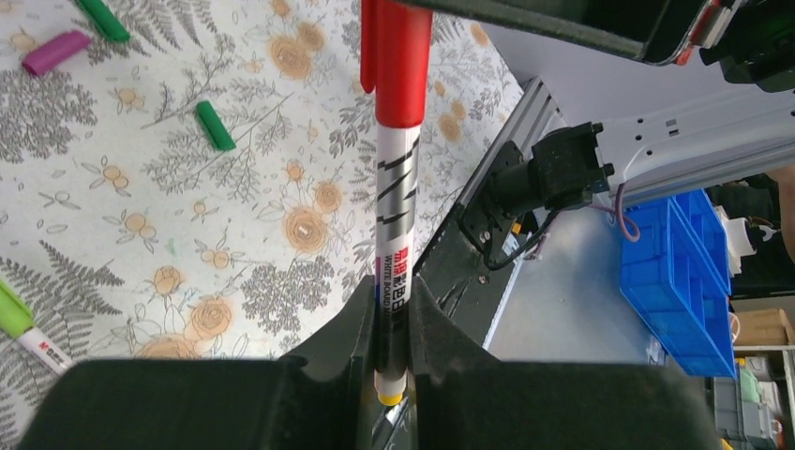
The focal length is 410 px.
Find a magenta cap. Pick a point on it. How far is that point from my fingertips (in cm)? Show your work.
Where the fingertips would meet: at (392, 281), depth ≈ 14.9 cm
Magenta cap: at (73, 41), depth ≈ 26.6 cm
Forward = object depth - fingertip depth = 26.6 - 14.9 = 11.7 cm
Right of the fingertips ≈ -21.4 cm
Down from the fingertips ≈ -14.4 cm
Distance = √(forward² + right² + down²) = √(11.7² + (-21.4)² + (-14.4)²) = 28.3 cm
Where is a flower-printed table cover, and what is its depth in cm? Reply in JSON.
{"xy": [186, 250], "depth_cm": 28.8}
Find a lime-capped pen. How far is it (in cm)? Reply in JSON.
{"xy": [18, 323], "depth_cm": 21.7}
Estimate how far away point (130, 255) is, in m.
0.266
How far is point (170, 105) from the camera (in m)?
0.306
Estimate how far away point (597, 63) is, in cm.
67.7
